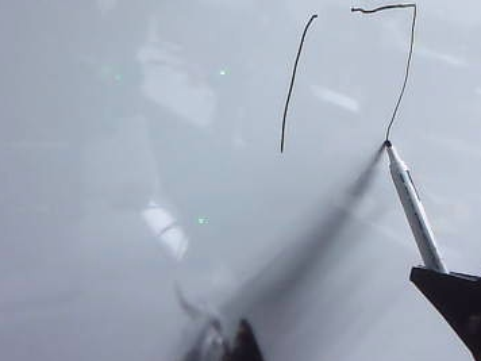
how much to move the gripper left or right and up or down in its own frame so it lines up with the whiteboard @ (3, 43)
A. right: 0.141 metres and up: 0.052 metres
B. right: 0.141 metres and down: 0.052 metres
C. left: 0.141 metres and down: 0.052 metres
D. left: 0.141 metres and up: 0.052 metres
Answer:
C
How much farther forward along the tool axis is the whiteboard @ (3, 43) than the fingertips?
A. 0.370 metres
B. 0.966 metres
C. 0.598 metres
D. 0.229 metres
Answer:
D
